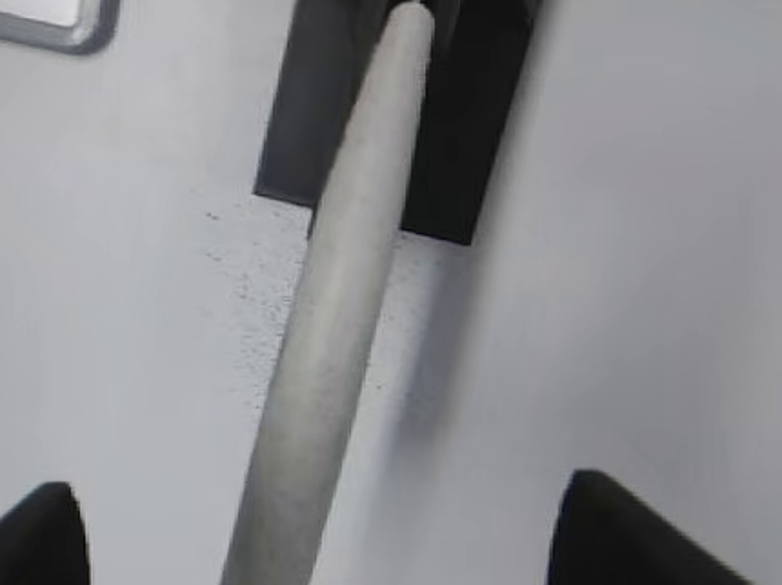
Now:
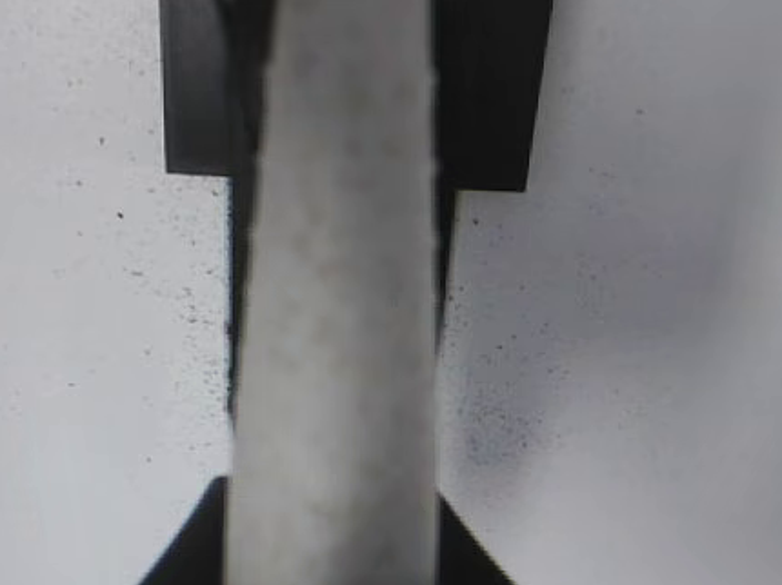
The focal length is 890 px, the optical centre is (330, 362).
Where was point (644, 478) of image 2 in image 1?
[524, 467]
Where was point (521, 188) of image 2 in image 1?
[467, 245]
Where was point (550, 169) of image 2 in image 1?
[486, 238]
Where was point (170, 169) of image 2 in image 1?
[254, 192]
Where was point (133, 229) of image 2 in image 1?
[220, 228]
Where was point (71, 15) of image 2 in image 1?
[218, 92]
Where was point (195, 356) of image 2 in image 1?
[239, 322]
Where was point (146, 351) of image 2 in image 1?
[207, 312]
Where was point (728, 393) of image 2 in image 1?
[584, 412]
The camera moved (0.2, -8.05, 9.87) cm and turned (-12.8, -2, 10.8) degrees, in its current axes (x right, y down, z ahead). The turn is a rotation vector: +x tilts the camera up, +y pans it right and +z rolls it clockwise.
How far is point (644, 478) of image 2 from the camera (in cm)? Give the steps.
Same point in image 1: (524, 467)
Lens distortion: small
Without the rotation = (524, 467) rotated by (12.8, 2, -10.8) degrees = (555, 227)
Shift in y = 227 − 478 = -251 px
Pixels from centre = 227 − 362 = -135 px
Depth = (focal length × move down − pixels from centre × move ahead) ÷ shift = (890 × (-8.05) − (-135) × 9.87) ÷ (-251) = (-7164.5 − (-1332.45)) ÷ (-251) = -5832.05 ÷ (-251) = 23.2 cm
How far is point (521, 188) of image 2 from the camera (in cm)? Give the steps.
Same point in image 1: (467, 245)
Lens distortion: small
Without the rotation = (467, 245) rotated by (12.8, 2, -10.8) degrees = (463, 4)
Shift in y = 4 − 188 = -184 px
Pixels from centre = 4 − 362 = -358 px
Depth = (focal length × move down − pixels from centre × move ahead) ÷ shift = (890 × (-8.05) − (-358) × 9.87) ÷ (-184) = (-7164.5 − (-3533.46)) ÷ (-184) = -3631.04 ÷ (-184) = 19.7 cm
